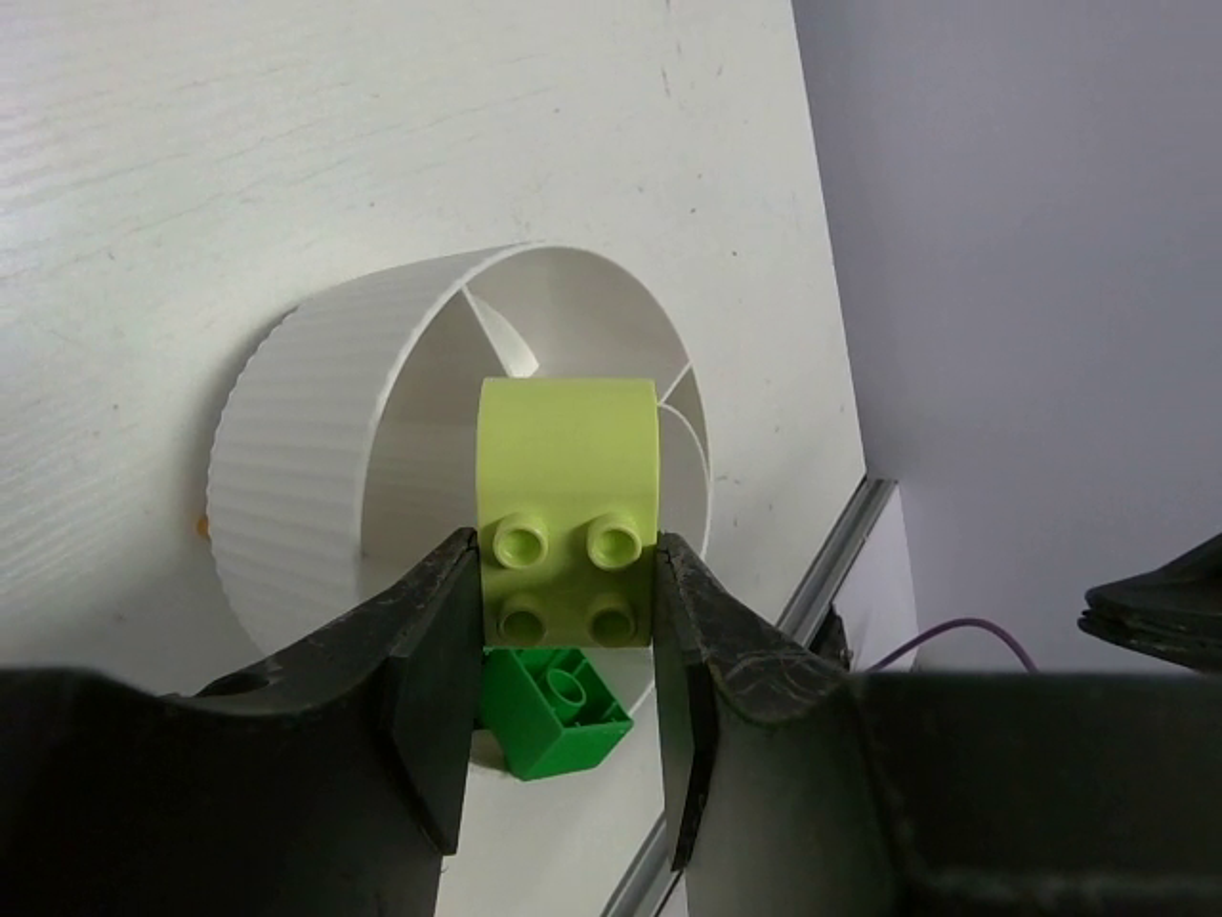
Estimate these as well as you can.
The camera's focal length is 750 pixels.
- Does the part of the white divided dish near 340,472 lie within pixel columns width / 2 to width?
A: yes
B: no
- B
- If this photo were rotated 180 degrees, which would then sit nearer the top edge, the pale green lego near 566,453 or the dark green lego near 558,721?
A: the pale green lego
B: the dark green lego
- B
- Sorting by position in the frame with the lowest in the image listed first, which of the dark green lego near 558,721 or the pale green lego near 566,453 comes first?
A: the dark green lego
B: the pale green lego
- A
